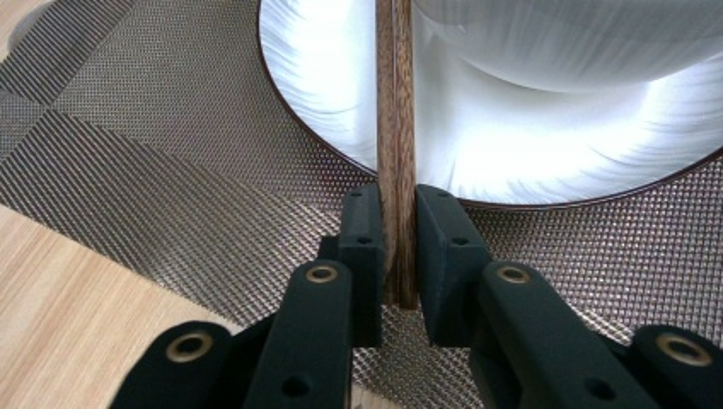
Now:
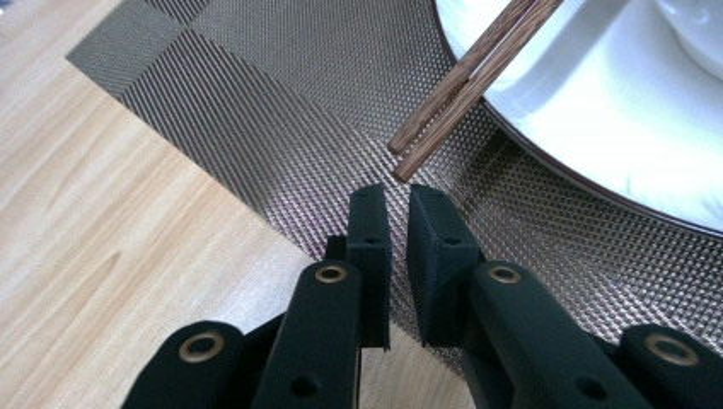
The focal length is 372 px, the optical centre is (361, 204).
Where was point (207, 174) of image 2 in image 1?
[86, 249]
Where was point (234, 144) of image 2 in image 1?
[111, 213]
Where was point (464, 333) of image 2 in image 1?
on the gripper
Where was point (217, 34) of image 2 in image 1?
[81, 110]
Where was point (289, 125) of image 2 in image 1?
[162, 185]
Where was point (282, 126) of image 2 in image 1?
[156, 187]
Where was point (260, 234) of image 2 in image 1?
[146, 296]
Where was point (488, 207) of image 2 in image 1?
hidden
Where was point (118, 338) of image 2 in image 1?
out of view
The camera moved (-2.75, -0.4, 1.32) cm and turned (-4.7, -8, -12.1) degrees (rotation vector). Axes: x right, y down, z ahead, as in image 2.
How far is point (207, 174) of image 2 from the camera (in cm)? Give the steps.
In image 1: (86, 249)
Lens distortion: small
Without the rotation = (86, 249) rotated by (4.7, 8, 12.1) degrees = (159, 168)
Disparity in x = 159 - 207 = -48 px
Pixels from centre = 159 - 361 = -202 px
Depth = (focal length * move right - pixels from centre * move ahead) / disparity = (372 * (-2.75) - (-202) * 1.32) / (-48) = (-1023 - (-266.64)) / (-48) = -756.36 / (-48) = 15.8 cm
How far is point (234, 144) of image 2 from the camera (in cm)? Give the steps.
In image 1: (111, 213)
Lens distortion: small
Without the rotation = (111, 213) rotated by (4.7, 8, 12.1) degrees = (185, 139)
Disparity in x = 185 - 234 = -49 px
Pixels from centre = 185 - 361 = -176 px
Depth = (focal length * move right - pixels from centre * move ahead) / disparity = (372 * (-2.75) - (-176) * 1.32) / (-49) = (-1023 - (-232.32)) / (-49) = -790.68 / (-49) = 16.1 cm
